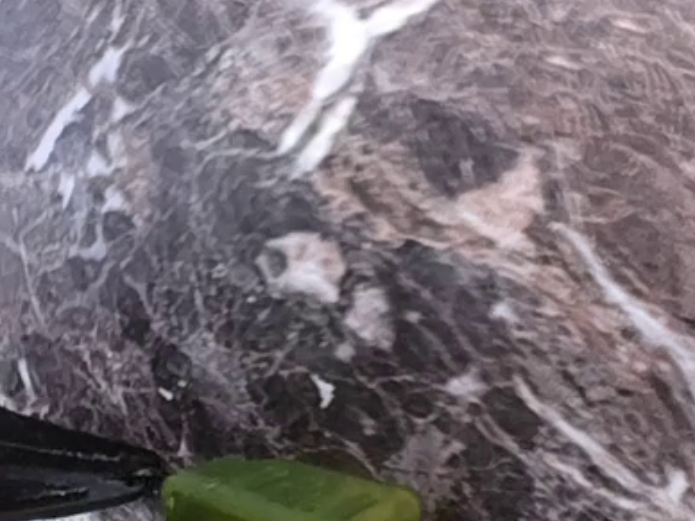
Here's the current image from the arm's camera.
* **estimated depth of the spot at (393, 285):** 103 millimeters
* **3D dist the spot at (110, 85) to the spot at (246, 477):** 88 millimeters
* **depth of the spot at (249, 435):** 113 millimeters
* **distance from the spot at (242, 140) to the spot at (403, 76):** 33 millimeters
